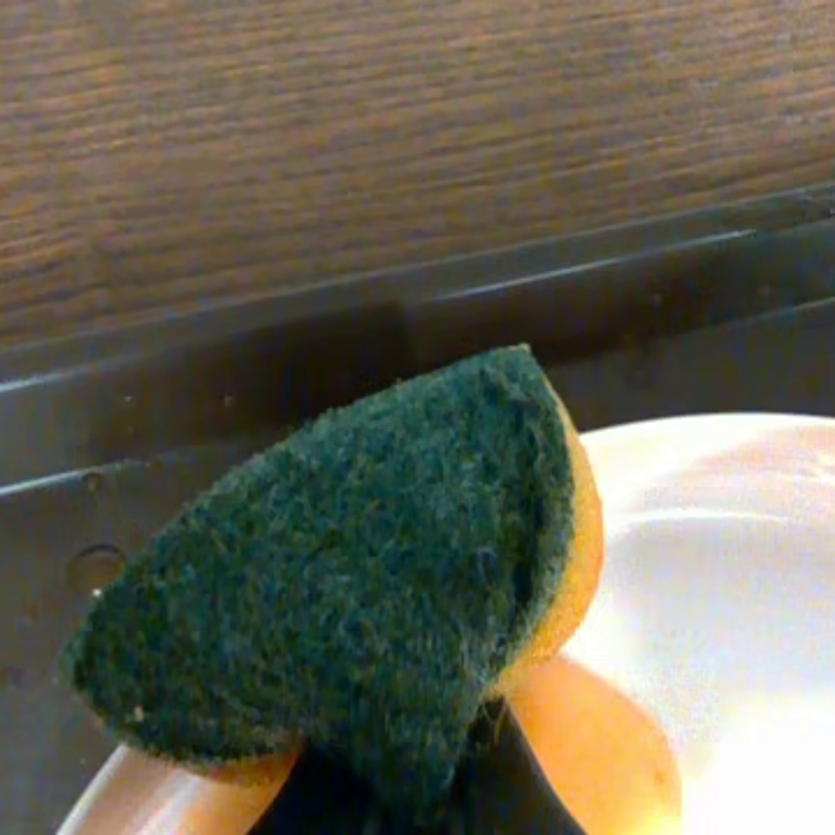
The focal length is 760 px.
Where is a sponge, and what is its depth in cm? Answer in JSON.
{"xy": [358, 590], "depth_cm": 7.1}
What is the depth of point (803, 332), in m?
0.119
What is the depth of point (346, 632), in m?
0.070
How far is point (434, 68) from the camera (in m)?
0.122
